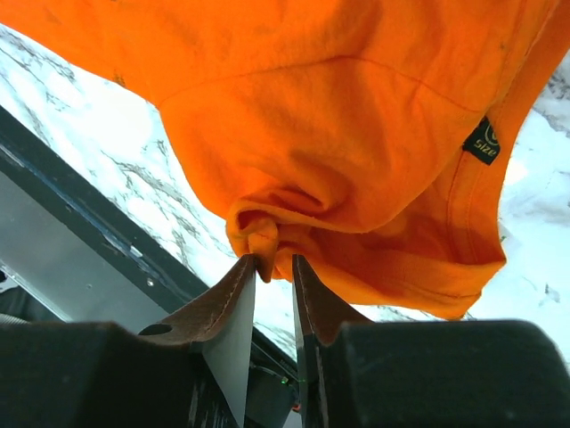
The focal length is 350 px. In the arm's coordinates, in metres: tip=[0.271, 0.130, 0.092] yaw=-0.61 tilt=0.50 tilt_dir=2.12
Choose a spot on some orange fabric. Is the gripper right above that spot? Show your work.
Orange fabric: pixel (319, 119)
Spot straight below the gripper: (283, 247)
Offset right in the picture ≈ 0.006 m
Offset up in the picture ≈ 0.053 m
Picture right, in the arm's axes = (cos(yaw), sin(yaw)) = (cos(-0.61), sin(-0.61)) = (0.820, -0.573)
Picture up, in the arm's axes = (-sin(yaw), cos(yaw)) = (0.573, 0.820)
Move = offset right · picture right + offset up · picture up = 0.006 · (0.820, -0.573) + 0.053 · (0.573, 0.820) = (0.035, 0.040) m
Target = tip + move = (0.271, 0.130) + (0.035, 0.040) = (0.306, 0.170) m
Length of the move = √(0.035² + 0.040²) = 0.053 m
Lined up (within 0.02 m)? 0.053 ≥ 0.02, so no
